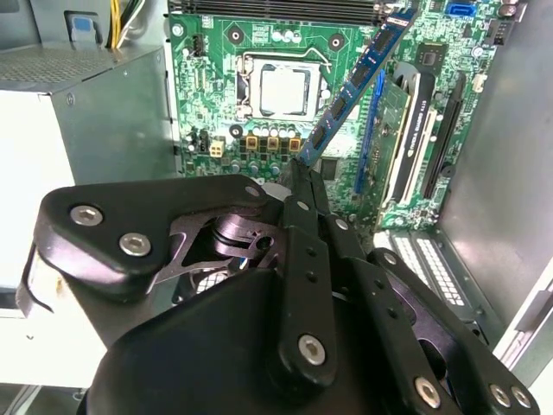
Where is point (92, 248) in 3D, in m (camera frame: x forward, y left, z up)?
(0.069, 0.037, -0.009)

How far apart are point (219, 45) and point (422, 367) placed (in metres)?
0.25

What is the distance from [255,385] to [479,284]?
10.28 inches

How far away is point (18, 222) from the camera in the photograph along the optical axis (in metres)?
0.18

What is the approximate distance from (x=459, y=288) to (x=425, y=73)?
0.568 ft

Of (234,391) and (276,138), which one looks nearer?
(234,391)

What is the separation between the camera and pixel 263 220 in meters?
0.12

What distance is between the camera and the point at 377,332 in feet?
0.25

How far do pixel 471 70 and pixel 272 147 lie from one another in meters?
0.17

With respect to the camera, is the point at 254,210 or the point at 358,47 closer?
the point at 254,210

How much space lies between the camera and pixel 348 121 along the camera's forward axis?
0.937 feet

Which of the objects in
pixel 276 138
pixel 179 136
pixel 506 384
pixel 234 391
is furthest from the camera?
pixel 179 136

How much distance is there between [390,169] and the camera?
0.752 feet

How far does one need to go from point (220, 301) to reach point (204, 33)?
9.33 inches

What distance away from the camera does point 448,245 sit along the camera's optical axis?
0.31 m

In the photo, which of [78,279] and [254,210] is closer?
[78,279]

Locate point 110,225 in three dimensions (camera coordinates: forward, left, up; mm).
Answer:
(76, 37, -4)

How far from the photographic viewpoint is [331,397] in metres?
0.07

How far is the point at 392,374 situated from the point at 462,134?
0.27 metres

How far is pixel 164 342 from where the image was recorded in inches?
2.39

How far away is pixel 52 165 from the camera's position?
158mm

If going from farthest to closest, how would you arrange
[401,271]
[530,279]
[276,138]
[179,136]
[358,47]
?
[179,136], [276,138], [358,47], [530,279], [401,271]

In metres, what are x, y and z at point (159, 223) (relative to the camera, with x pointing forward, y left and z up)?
(0.083, 0.028, -0.004)
